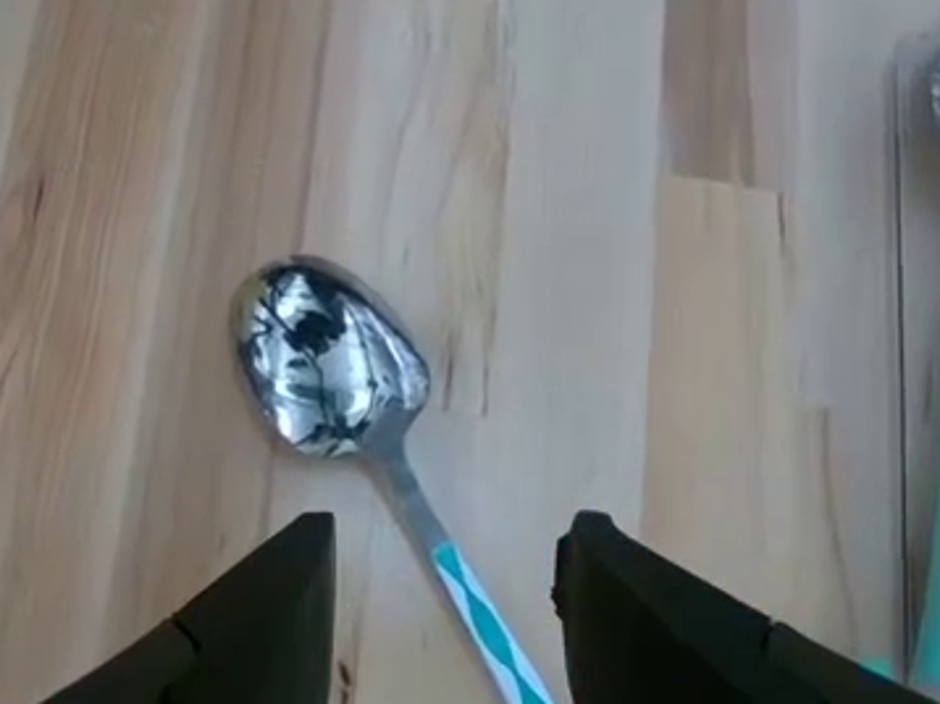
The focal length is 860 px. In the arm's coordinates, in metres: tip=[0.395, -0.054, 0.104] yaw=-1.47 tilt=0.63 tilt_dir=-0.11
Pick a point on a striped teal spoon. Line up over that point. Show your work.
Striped teal spoon: at (408, 492)
Where the gripper would land: (342, 592)
Error right in the picture ≈ 0.015 m
Error up in the picture ≈ 0.024 m
Picture right, in the arm's axes = (cos(yaw), sin(yaw)) = (cos(-1.47), sin(-1.47)) = (0.101, -0.995)
Picture up, in the arm's axes = (-sin(yaw), cos(yaw)) = (0.995, 0.101)
Move = error right * picture right + error up * picture up = 0.015 * (0.101, -0.995) + 0.024 * (0.995, 0.101) = (0.025, -0.013) m
Goal = tip + move = (0.395, -0.054) + (0.025, -0.013) = (0.420, -0.067) m
Distance to move = sqrt(0.025^2 + (-0.013)^2) = 0.028 m
Lined up before the move (within 0.02 m)? 0.028 >= 0.02, so no
